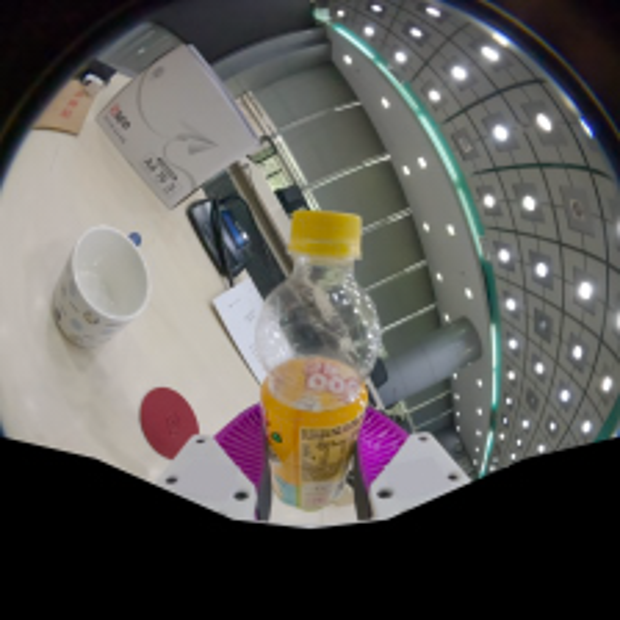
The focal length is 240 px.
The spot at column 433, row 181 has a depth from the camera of 3.25 metres.
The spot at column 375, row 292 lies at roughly 5.79 metres from the camera.
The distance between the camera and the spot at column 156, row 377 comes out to 0.24 metres.
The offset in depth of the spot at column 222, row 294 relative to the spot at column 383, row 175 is -4.04 metres.
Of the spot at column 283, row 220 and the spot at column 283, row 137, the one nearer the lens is the spot at column 283, row 220.
